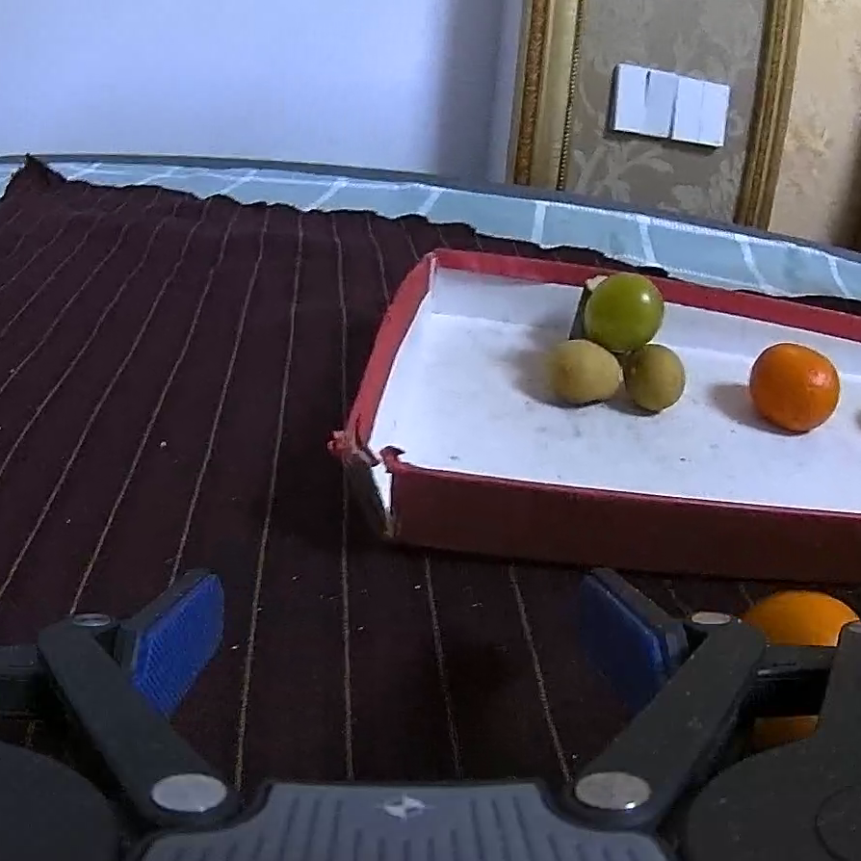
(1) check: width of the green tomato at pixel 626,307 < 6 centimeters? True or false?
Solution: true
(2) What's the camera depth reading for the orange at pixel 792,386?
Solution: about 27.9 centimeters
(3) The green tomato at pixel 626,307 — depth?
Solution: about 28.4 centimeters
